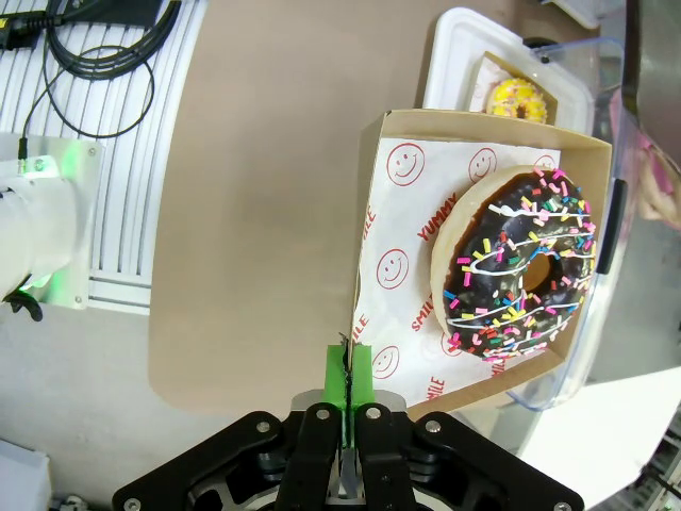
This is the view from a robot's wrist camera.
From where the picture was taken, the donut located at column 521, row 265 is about 15.6 cm away.
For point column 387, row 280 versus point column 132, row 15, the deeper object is point column 132, row 15.
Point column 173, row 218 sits 36.8 cm from the camera.
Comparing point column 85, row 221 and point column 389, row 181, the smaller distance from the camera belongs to point column 389, row 181.
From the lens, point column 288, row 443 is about 9.7 cm away.
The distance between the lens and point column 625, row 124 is 29.2 cm.
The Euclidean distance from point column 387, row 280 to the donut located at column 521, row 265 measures 6.1 cm.
